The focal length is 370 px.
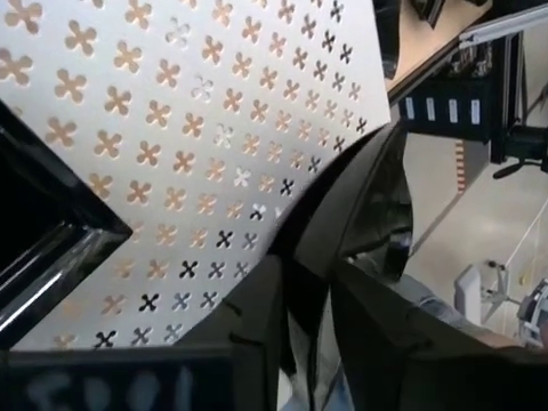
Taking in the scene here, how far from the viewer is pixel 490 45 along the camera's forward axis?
0.587m

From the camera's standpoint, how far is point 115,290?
107mm

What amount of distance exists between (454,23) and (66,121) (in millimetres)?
538

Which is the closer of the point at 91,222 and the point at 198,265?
the point at 91,222

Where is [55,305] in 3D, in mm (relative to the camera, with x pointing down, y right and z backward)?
(24, -53, -89)

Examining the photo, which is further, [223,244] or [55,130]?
[223,244]

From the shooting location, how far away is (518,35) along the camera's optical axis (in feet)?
1.931

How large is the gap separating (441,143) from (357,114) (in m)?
2.236

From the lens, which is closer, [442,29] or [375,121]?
[375,121]

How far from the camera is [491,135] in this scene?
65.5cm

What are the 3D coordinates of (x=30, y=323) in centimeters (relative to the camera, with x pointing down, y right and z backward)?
(2.7, -5.7, -8.5)

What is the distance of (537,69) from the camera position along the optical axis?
298.5 centimetres

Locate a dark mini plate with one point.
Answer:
(359, 206)

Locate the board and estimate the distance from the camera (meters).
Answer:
(194,148), 0.113 meters

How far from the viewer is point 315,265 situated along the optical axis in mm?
107

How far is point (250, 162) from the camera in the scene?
128 mm

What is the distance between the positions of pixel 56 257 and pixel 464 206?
290.5 cm

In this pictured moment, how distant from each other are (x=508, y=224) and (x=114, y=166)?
386.8cm

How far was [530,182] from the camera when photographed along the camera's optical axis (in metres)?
3.392
